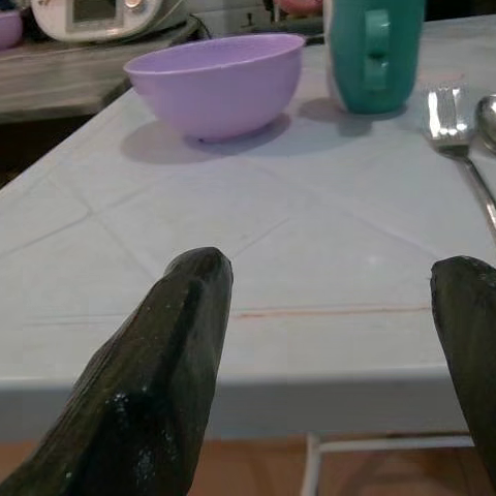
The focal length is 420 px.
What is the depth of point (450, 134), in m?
0.293
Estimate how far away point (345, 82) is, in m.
0.346
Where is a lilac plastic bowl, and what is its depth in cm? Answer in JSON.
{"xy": [221, 88], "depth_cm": 29.2}
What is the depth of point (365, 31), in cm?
30.9
